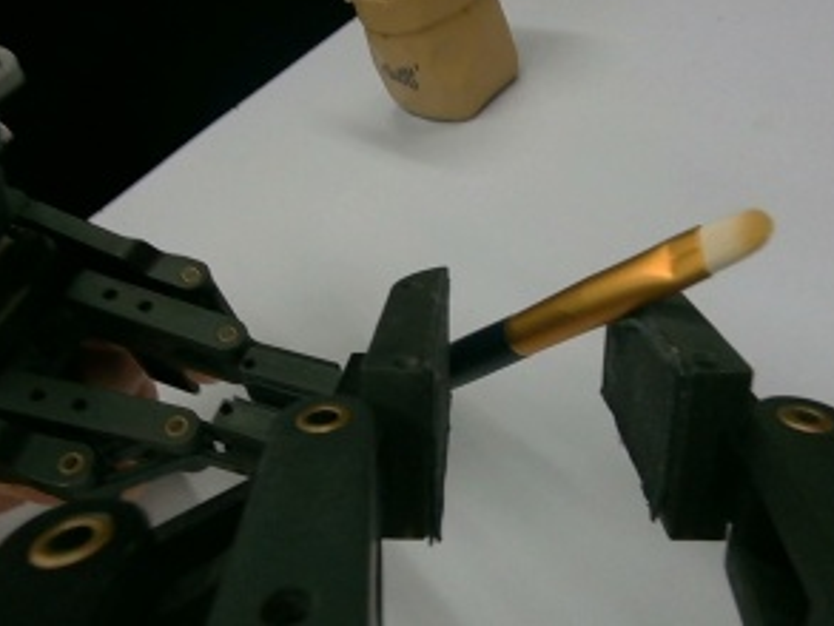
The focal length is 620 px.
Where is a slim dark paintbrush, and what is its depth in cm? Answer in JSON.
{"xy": [715, 246], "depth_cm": 7.5}
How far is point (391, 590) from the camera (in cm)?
18.4
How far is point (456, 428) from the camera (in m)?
0.214
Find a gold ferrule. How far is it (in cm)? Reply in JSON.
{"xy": [664, 268], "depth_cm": 7.9}
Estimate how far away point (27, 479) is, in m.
0.136
